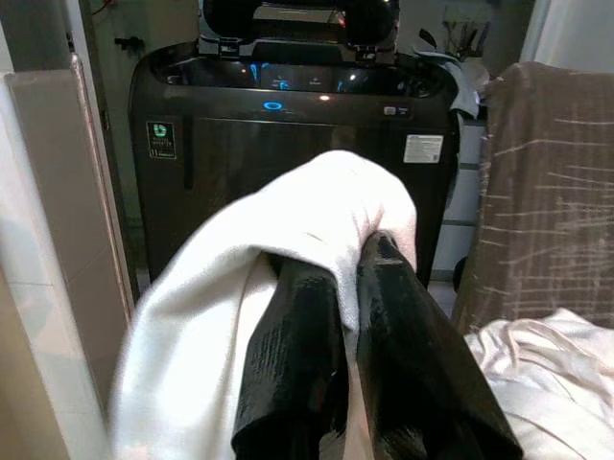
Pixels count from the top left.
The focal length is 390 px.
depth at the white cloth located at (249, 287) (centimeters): 8
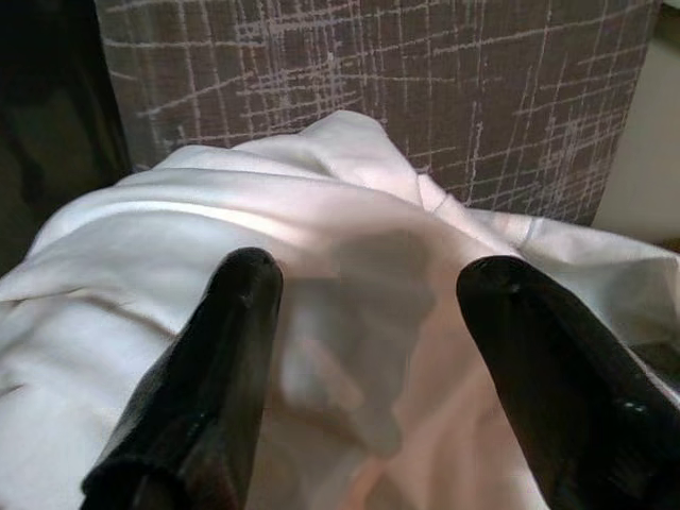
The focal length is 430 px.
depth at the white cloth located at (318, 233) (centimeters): 14
